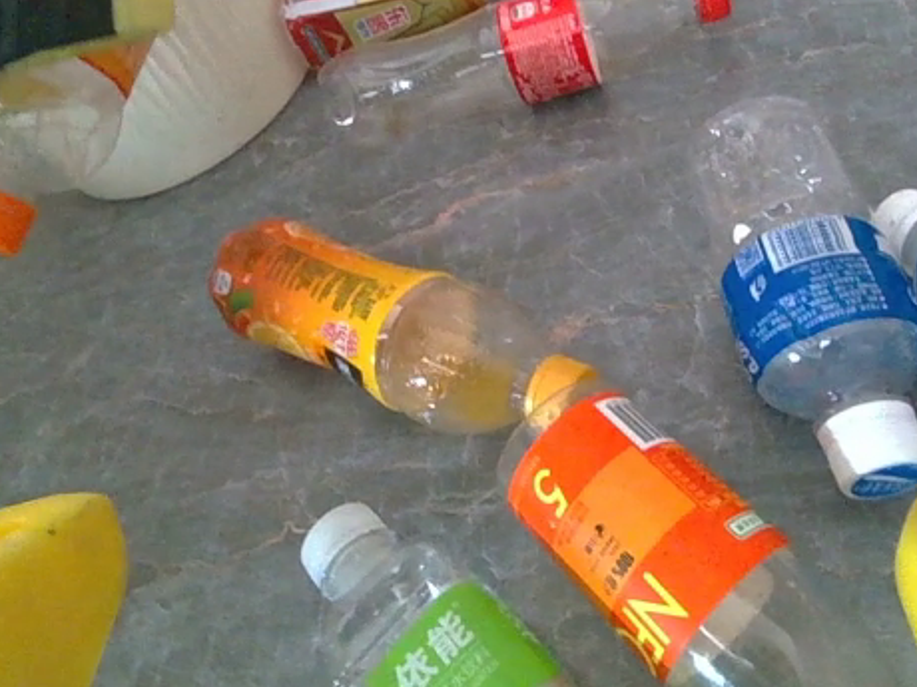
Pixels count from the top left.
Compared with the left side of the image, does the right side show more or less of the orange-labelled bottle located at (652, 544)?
more
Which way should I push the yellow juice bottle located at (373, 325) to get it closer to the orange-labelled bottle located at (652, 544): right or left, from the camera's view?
right
